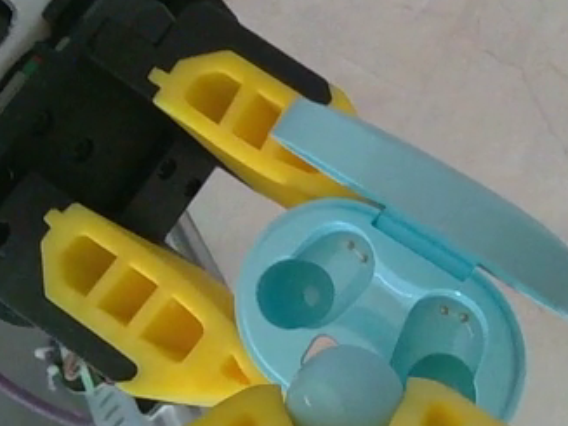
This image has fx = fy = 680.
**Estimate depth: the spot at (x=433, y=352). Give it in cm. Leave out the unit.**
12.7

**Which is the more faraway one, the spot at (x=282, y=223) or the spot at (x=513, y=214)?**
spot at (x=282, y=223)

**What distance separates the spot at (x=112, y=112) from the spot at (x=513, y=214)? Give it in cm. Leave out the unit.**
11.1

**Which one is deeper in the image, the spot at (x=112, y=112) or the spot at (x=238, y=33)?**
spot at (x=112, y=112)

